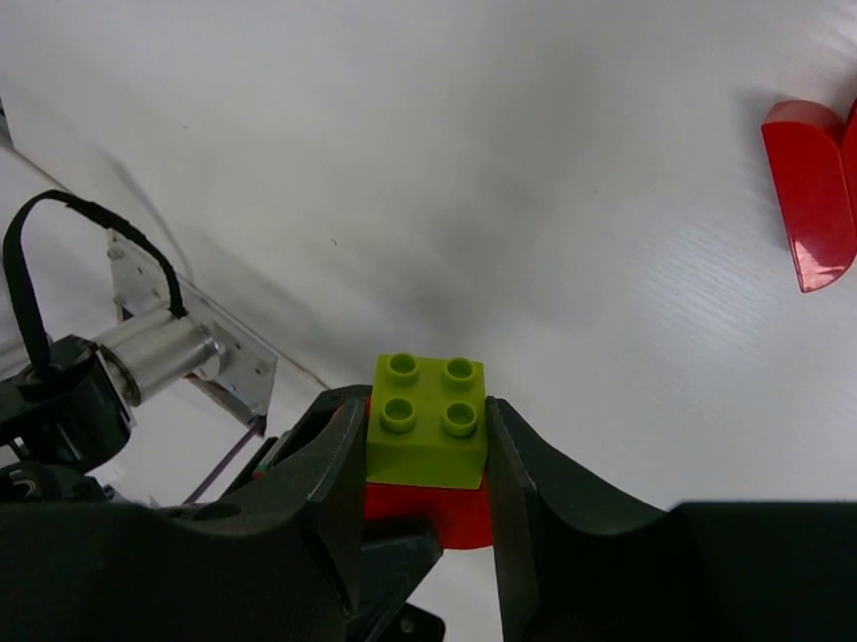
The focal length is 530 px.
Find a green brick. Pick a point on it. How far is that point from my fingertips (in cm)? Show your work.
Where the fingertips would meet: pixel (428, 404), depth ≈ 14.9 cm
Green brick: pixel (426, 440), depth ≈ 13.6 cm
Ahead = object depth − fingertip depth = 13.6 − 14.9 = -1.3 cm
Right of the fingertips ≈ 0.0 cm
Down from the fingertips ≈ 0.8 cm
Distance = √(ahead² + right² + down²) = √((-1.3)² + 0.0² + 0.8²) = 1.5 cm
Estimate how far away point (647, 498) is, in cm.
31.8
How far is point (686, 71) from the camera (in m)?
0.20
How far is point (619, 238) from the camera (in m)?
0.25
